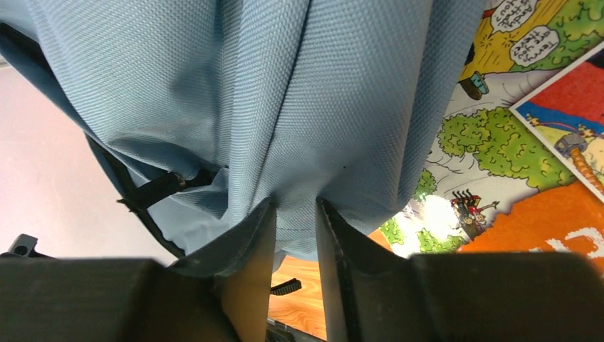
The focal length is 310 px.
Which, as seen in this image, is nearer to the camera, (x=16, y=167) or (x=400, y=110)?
(x=400, y=110)

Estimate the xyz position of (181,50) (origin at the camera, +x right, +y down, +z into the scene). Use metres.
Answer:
(-0.037, -0.038, 0.097)

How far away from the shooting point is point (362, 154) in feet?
0.346

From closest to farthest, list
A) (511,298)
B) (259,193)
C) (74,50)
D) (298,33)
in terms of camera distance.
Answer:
(511,298) → (298,33) → (74,50) → (259,193)

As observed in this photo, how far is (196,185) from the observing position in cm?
17.0

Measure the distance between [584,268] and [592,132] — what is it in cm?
7.0

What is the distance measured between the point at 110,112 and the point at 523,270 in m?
0.142

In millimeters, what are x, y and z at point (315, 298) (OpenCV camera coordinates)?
(18, 141, 331)

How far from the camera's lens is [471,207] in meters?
0.116

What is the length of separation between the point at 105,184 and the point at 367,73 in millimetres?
788

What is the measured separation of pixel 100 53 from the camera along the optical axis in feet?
0.337

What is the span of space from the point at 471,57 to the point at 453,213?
0.060 meters

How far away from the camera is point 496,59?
0.295 feet

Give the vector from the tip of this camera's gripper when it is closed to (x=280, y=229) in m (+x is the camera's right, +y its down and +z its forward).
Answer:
(-0.003, 0.013, 0.010)

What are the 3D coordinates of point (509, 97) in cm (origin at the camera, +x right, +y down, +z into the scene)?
(6.4, -2.2, 9.2)

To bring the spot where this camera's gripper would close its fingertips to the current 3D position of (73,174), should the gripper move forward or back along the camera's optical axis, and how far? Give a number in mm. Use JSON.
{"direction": "forward", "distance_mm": 536}

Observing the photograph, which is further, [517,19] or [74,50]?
[74,50]

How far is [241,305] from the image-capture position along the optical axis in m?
0.065

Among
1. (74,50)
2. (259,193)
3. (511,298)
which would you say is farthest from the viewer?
(259,193)

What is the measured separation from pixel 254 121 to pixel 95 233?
74.5cm

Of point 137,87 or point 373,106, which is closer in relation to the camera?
point 373,106

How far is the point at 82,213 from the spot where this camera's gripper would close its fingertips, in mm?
718

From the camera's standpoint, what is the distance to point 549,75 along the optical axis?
3.26 inches

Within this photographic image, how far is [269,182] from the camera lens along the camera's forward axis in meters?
0.131

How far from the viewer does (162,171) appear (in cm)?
16.9

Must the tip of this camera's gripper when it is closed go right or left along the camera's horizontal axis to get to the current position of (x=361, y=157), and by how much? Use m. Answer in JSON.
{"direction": "right", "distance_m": 0.028}

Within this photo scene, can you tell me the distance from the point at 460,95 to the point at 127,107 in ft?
0.405
